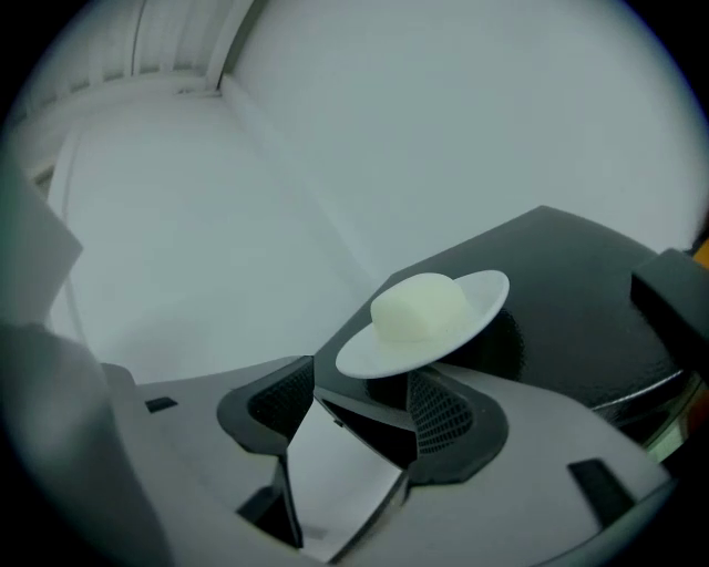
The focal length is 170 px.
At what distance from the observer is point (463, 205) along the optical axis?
36.6cm

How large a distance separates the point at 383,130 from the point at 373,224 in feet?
0.98

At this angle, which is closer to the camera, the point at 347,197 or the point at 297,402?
the point at 297,402

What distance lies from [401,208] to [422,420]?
50.0 cm

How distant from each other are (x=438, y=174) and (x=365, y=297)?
491 millimetres

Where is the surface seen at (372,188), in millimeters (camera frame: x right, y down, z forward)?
(47, -294, 492)

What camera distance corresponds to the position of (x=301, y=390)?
0.07m

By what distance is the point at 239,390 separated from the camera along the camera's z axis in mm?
45

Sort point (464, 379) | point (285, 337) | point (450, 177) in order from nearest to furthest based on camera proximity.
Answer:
1. point (464, 379)
2. point (450, 177)
3. point (285, 337)

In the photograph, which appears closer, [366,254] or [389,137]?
[389,137]

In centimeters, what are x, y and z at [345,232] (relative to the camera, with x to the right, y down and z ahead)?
(-4.8, -18.3, 61.1)

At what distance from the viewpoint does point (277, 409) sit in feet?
0.18

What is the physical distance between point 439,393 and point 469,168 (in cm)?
48.3

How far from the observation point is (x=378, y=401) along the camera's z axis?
0.335 ft

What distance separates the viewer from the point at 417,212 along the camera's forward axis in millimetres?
444

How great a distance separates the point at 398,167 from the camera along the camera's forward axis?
423mm

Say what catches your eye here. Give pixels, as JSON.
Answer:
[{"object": "plate", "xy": [485, 292]}]

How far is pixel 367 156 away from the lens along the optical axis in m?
0.46
